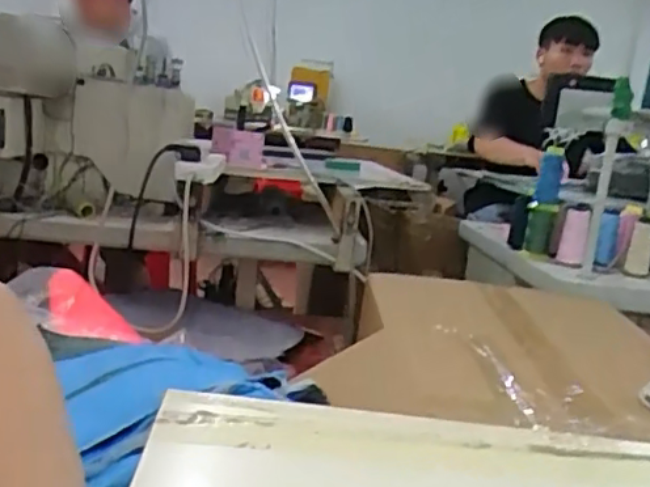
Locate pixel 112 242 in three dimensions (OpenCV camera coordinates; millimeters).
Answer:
(-364, -1, 1228)

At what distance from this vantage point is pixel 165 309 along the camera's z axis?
134.1 cm

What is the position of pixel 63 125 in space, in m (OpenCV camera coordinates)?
(-0.464, -0.211, 1.271)

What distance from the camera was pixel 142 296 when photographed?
135.0cm

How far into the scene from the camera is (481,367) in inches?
35.68

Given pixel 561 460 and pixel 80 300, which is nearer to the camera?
pixel 561 460

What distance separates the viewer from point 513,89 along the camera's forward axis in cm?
248.4

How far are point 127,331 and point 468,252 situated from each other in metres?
0.95

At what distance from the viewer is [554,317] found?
3.622ft

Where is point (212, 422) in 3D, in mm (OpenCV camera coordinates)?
(-90, 144, 583)

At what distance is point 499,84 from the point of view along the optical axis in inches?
97.32

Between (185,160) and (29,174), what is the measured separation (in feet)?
0.91

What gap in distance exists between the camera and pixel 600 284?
1294 mm

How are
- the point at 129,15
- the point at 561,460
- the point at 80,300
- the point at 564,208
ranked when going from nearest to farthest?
the point at 561,460, the point at 80,300, the point at 564,208, the point at 129,15

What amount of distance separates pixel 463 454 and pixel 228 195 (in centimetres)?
95.0

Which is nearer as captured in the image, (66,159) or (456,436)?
(456,436)

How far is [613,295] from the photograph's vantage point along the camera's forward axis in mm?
1286

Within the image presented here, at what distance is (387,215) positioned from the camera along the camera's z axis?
6.183 feet

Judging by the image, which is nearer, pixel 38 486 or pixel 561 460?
pixel 38 486

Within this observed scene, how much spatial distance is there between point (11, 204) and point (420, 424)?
0.91 meters

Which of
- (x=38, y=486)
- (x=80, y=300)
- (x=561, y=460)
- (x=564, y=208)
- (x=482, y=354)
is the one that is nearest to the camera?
(x=38, y=486)

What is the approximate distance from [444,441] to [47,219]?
87.2cm

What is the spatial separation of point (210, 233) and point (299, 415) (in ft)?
2.19
